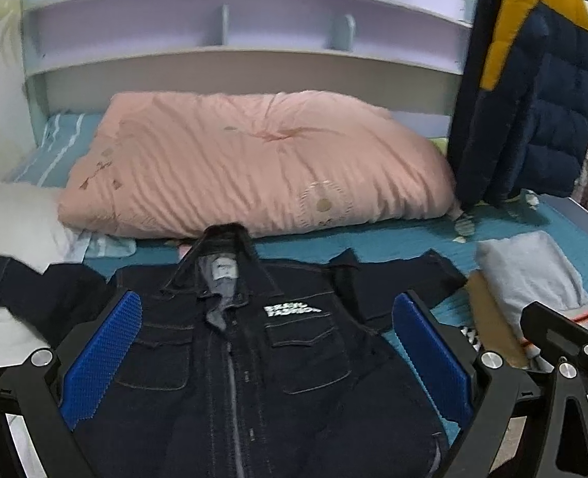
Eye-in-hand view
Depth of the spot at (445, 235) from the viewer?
approximately 82.1cm
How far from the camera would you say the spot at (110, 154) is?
approximately 60.1cm
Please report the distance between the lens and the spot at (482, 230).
approximately 85.2cm
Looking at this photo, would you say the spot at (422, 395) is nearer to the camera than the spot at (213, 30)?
yes
